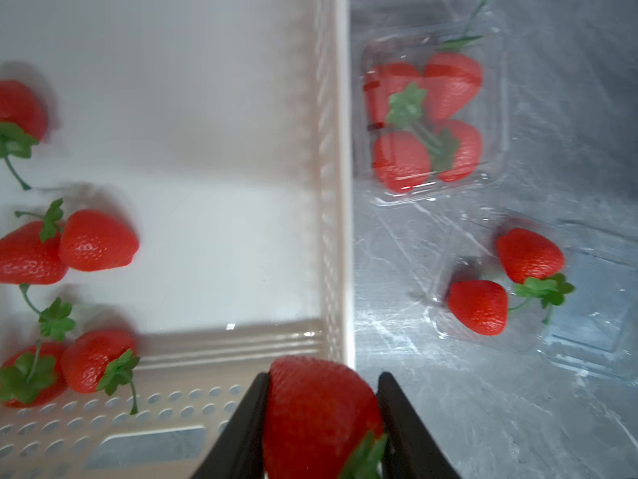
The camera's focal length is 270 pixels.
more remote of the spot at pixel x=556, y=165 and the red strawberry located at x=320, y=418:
spot at pixel x=556, y=165
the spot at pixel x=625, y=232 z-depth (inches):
9
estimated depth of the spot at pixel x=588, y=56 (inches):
8
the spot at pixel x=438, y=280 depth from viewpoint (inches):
9
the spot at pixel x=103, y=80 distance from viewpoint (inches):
7
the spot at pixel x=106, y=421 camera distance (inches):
7
